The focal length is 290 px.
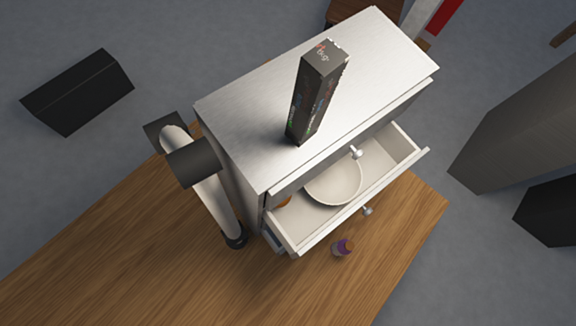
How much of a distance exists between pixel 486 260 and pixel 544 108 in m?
0.953

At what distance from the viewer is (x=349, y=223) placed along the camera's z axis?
1.074 metres

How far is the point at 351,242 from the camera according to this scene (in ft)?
2.958

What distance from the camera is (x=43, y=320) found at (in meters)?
0.872

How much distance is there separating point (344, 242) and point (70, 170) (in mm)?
1682

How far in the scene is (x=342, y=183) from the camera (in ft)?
2.578

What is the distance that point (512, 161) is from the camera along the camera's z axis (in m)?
1.565

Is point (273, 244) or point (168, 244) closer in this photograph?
point (273, 244)

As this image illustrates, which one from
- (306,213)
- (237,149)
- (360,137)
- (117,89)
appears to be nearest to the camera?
(237,149)

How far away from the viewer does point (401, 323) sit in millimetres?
1613

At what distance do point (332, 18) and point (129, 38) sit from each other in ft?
4.766

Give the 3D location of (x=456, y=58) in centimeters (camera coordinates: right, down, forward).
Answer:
(136.7, -85.3, 235.0)

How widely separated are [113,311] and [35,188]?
4.009 ft

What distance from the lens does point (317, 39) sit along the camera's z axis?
577 millimetres

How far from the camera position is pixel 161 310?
2.995 feet

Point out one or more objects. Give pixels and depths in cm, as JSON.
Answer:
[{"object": "bottle", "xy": [342, 247], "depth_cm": 91.8}, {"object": "box", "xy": [314, 89], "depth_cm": 33.7}]

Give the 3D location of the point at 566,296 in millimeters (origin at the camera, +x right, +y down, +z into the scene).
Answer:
(1697, 814, 1764)

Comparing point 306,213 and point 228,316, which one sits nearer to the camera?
point 306,213
